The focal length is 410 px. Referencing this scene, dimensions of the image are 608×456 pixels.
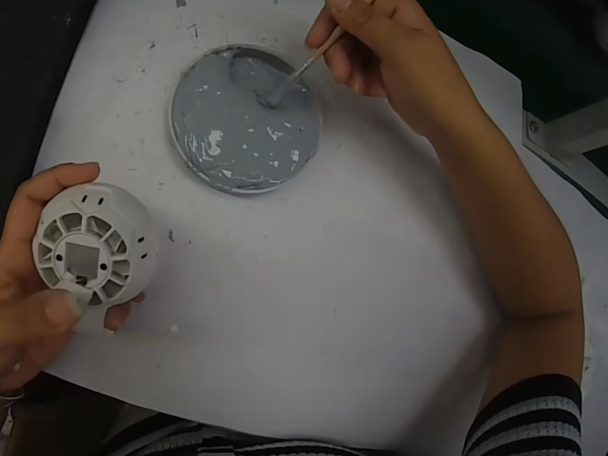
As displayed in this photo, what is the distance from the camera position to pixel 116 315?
7.63 inches

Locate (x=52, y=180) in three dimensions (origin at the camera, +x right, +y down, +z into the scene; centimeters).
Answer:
(-11.9, -2.2, 16.7)

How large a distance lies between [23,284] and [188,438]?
22.3 cm

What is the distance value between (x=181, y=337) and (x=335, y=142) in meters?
0.172

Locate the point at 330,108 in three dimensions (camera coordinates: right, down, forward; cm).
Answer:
(2.2, -8.5, 28.8)

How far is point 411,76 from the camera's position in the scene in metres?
0.200

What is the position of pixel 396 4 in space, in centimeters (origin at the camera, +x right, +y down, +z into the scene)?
(6.0, -11.9, 20.0)

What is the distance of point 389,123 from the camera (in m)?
0.304

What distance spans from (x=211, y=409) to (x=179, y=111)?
20.2 cm

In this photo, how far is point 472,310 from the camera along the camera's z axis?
1.039 feet

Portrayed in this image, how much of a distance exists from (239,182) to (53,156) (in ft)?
0.410

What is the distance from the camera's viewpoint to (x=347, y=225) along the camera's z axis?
0.947ft

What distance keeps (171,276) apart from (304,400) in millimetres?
130

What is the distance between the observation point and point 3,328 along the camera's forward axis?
0.136m

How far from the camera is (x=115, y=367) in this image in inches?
9.28

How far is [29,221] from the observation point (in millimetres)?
163

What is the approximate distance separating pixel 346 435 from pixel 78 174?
25.7 centimetres

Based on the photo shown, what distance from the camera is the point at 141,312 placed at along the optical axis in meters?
0.245
